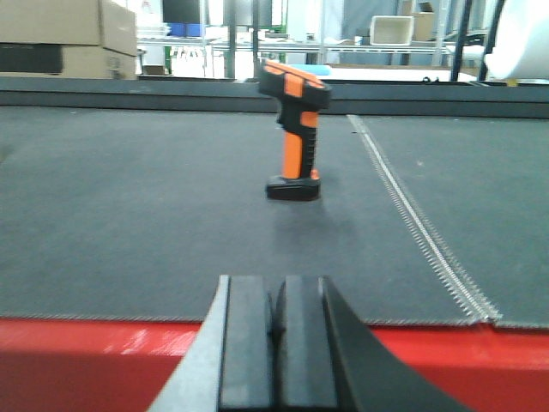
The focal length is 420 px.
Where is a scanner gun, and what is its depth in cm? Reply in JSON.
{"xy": [296, 130], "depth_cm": 56.0}
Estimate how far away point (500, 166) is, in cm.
73.3
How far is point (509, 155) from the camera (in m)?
0.803
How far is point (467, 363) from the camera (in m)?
0.299
